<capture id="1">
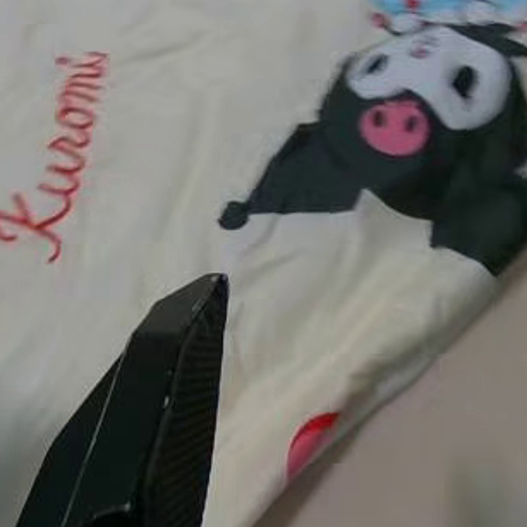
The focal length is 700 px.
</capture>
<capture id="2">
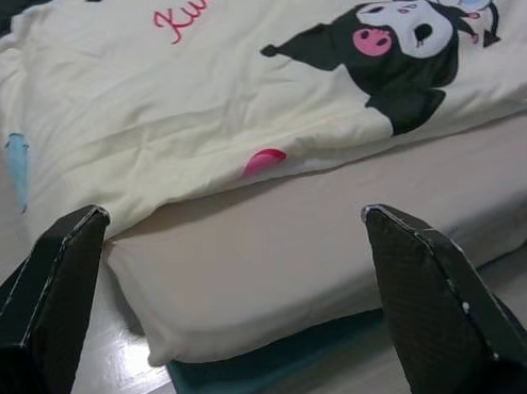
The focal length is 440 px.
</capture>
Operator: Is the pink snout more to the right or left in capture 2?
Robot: right
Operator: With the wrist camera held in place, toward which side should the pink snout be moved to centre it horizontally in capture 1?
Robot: left
